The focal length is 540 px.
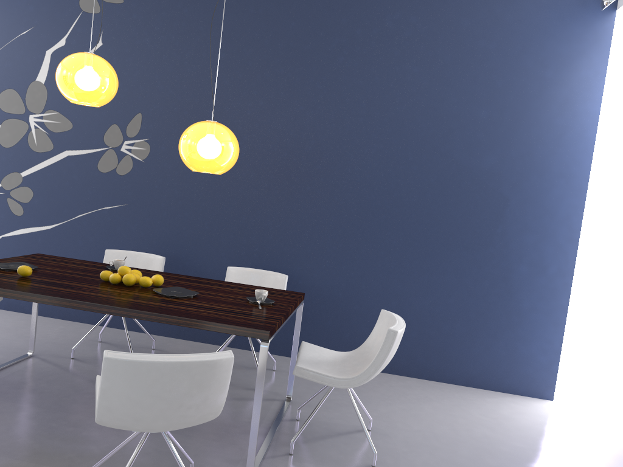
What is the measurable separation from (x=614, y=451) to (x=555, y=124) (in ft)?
8.12

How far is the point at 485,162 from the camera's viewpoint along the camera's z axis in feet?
14.7

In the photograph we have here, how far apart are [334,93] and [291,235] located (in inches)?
50.1

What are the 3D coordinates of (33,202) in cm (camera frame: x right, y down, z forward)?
(-262, -30, 508)

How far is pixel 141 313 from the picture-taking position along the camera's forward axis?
9.05ft

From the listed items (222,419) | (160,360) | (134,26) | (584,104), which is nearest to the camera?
(160,360)

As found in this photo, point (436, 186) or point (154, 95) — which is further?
point (154, 95)

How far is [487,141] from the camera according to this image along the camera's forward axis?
14.7 ft

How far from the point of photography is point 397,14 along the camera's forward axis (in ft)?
14.8

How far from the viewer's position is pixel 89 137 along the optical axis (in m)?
4.96

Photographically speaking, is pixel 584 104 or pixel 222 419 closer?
pixel 222 419

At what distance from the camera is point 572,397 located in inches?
184

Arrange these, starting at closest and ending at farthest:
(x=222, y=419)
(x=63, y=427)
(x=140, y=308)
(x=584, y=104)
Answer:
(x=140, y=308) → (x=63, y=427) → (x=222, y=419) → (x=584, y=104)

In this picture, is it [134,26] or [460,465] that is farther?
[134,26]

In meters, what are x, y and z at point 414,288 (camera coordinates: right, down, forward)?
(0.88, 0.47, 4.62)

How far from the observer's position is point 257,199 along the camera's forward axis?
188 inches

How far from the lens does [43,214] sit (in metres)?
5.07

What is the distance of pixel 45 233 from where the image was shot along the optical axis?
200 inches

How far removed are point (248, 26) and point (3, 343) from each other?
10.8ft

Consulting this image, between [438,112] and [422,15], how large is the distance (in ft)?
2.66

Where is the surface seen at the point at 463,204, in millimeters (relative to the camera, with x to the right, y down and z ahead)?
(1273, -247, 4525)

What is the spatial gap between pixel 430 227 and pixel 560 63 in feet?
5.48

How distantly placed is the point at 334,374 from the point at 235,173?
231 centimetres
